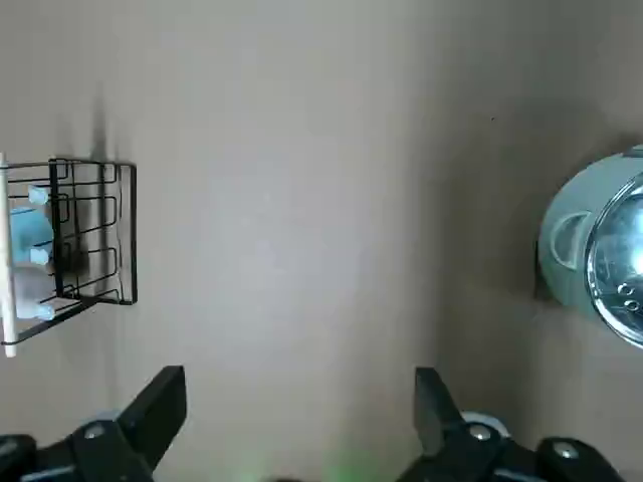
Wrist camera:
Prompt: Range to pixel x=165, y=464?
A: 69.3 cm B: 37.5 cm
Response: A

Prompt: Tell me whether pixel x=96, y=442 is closer to the camera than pixel x=544, y=166.
A: Yes B: No
Response: A

Prompt: What is the distance between pixel x=165, y=464 and pixel x=167, y=75, measured point to point?
A: 120.9 cm B: 65.8 cm
Response: B

Prompt: Does the gap between the lens and pixel x=363, y=352 exceed 200 cm?
A: Yes B: No
Response: B

Prompt: How far apart, point to point, are pixel x=363, y=352 and pixel x=96, y=442?
A: 79.9 cm B: 56.5 cm C: 39.9 cm
Response: B

Prompt: Find the distance between pixel x=233, y=290 and the camera.
A: 16.4 cm B: 122.2 cm C: 62.6 cm D: 32.0 cm
Response: C

Prompt: From the camera, how far is pixel x=167, y=75?
A: 57.4 cm B: 34.4 cm
Response: A

Prompt: how far away is pixel x=488, y=245 from the camera in this shot
A: 58.8 cm B: 28.4 cm
Response: A

